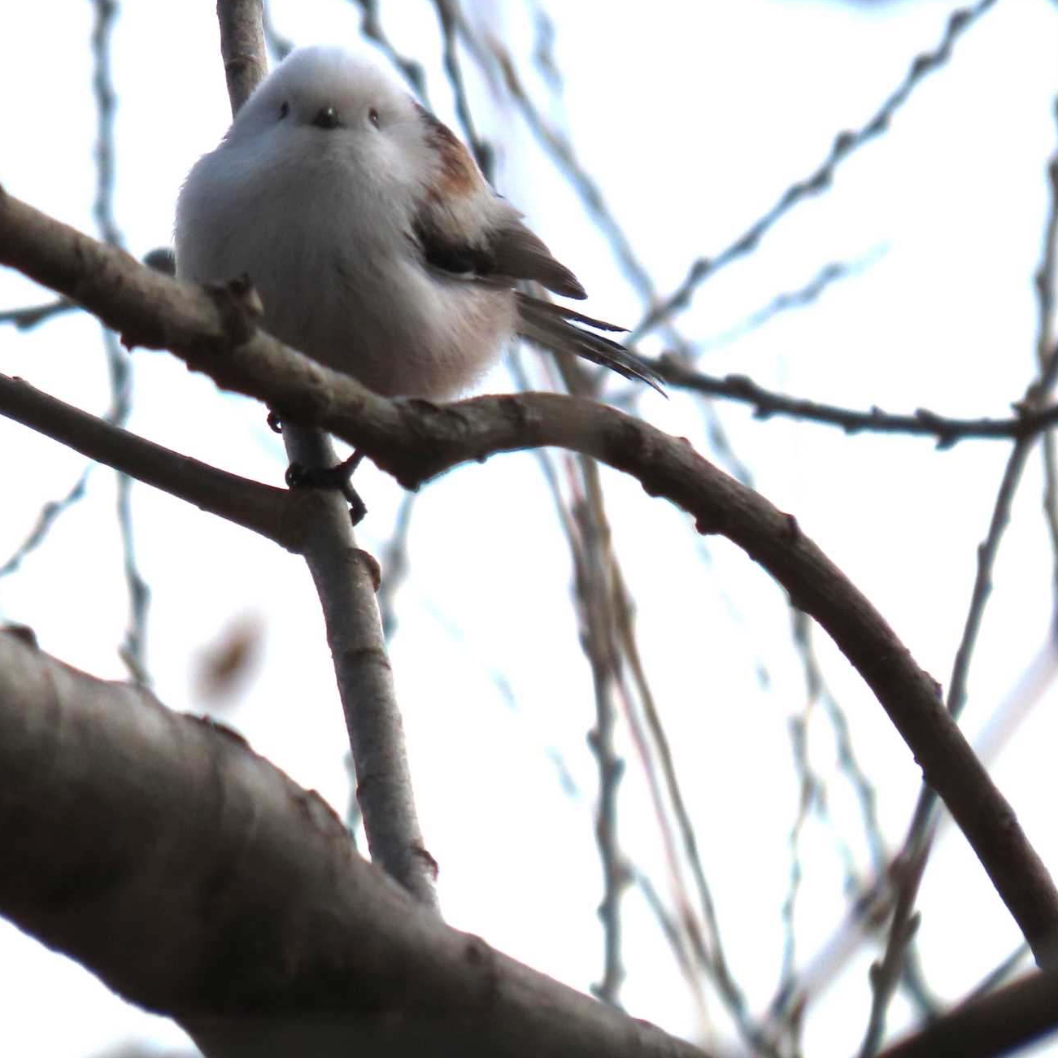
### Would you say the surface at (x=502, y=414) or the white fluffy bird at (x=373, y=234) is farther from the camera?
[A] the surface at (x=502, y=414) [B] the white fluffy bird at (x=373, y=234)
B

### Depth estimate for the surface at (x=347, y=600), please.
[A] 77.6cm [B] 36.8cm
B

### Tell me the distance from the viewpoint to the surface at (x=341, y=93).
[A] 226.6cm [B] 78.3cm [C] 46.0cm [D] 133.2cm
C

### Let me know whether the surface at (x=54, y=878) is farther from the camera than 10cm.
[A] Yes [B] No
A

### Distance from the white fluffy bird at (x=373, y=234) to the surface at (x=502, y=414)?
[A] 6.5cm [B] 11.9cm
B

